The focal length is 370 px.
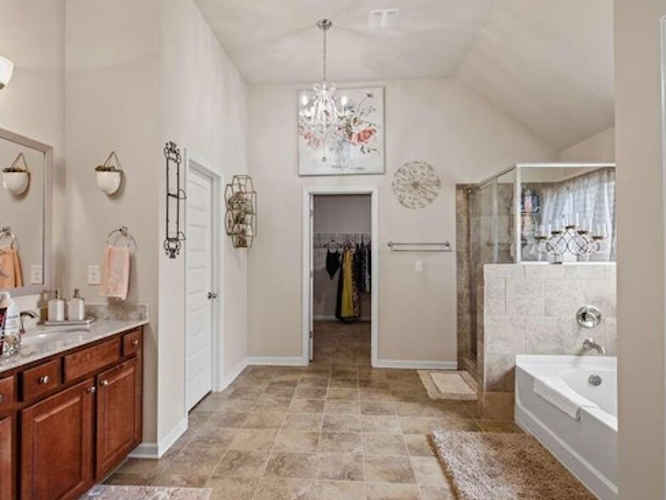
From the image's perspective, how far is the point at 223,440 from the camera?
258 centimetres

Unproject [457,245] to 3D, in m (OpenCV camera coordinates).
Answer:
(1.45, -0.05, 4.36)

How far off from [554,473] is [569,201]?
2234mm

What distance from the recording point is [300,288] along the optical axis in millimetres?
4442

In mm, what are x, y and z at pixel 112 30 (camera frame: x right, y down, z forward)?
(-1441, -1426, 2433)

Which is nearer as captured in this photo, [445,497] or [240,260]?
[445,497]

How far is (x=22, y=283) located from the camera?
2.07 metres

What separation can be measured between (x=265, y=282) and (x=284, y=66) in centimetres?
243

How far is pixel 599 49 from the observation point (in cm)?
279

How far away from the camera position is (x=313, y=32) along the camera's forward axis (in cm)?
343

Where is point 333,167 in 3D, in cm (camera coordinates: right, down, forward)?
(0, -98, 445)

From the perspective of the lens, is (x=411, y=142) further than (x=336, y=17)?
Yes

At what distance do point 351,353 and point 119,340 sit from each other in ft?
11.2

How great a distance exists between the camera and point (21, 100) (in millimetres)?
2126

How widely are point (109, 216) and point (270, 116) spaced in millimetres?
2634

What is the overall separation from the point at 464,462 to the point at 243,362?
2.74 meters

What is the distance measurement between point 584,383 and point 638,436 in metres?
1.73

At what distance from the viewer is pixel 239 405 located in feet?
10.5

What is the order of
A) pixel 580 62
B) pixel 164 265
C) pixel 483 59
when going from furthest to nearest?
1. pixel 483 59
2. pixel 580 62
3. pixel 164 265

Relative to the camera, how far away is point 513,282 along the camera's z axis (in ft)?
9.91

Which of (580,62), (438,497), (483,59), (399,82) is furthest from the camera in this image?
(399,82)

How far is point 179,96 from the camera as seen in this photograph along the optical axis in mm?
2699
